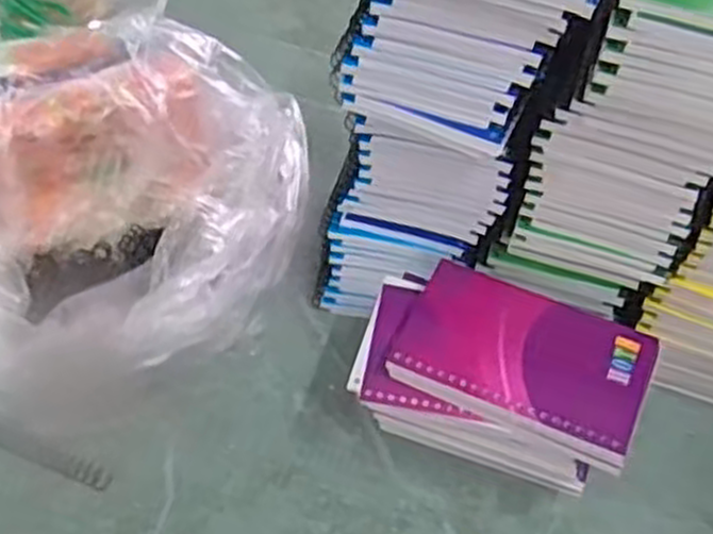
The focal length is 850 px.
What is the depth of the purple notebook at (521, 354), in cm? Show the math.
Edge pixels: (405, 316), (642, 409)
Physical size: about 13.7 cm
Size in the image = sqrt((642 - 405)^2 + (409 - 316)^2) = 255 px
Distance = focal length * physical size / size in the image = 850 * 13.7 / 255 = 45.7 cm
